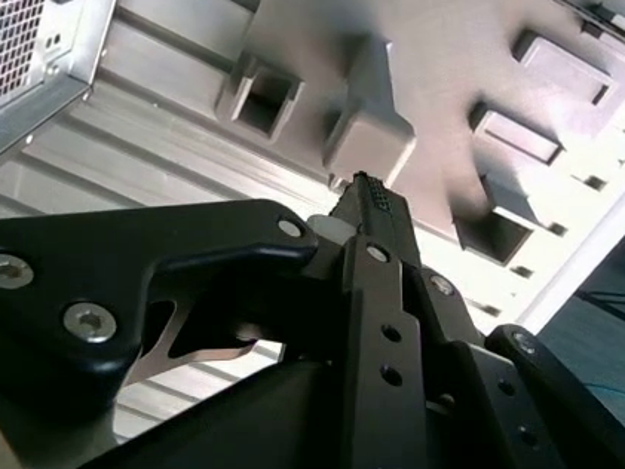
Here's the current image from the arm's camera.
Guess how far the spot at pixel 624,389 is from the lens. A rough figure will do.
Approximately 158 cm.

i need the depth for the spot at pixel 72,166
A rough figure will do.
40 cm, roughly.

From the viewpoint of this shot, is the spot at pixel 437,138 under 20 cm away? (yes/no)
no

